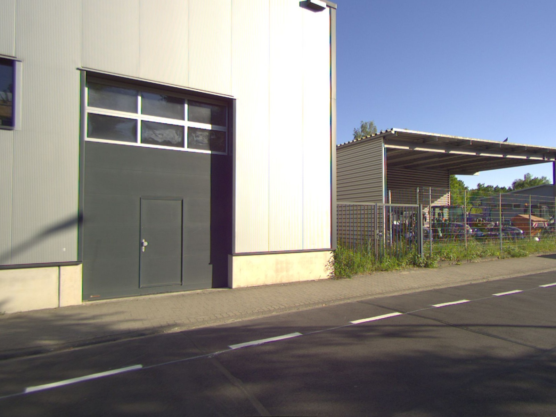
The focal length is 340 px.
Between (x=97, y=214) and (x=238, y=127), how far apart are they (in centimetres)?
352

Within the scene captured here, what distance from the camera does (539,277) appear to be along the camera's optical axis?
9074 millimetres

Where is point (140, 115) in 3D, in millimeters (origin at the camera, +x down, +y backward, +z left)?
(-1899, -7329, 2922)

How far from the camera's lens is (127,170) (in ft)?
23.4

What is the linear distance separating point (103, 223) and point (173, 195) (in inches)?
58.8

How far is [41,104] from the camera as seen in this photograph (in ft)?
20.2

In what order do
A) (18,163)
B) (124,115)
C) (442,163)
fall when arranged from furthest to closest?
(442,163) > (124,115) > (18,163)

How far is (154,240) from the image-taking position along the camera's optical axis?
734 centimetres

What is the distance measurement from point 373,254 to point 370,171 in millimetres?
4414

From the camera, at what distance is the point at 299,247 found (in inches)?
347

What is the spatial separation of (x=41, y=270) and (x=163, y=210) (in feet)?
7.83

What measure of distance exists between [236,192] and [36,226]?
3.86 meters

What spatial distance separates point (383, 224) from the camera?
13673 mm

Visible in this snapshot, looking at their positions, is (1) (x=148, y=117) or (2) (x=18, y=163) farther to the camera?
(1) (x=148, y=117)

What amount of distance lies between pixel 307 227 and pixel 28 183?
236 inches

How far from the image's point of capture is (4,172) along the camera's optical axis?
19.3 feet

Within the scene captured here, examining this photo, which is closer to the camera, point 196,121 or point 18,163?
point 18,163

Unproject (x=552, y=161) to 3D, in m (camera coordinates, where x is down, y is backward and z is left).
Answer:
(-2.85, -21.13, -17.16)

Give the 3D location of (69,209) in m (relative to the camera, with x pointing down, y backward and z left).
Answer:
(0.02, -6.38, 3.85)

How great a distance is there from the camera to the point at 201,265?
7.85 meters

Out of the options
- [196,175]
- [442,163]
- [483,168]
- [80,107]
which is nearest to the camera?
[80,107]

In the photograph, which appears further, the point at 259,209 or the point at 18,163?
the point at 259,209

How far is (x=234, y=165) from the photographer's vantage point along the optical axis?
8.03 metres
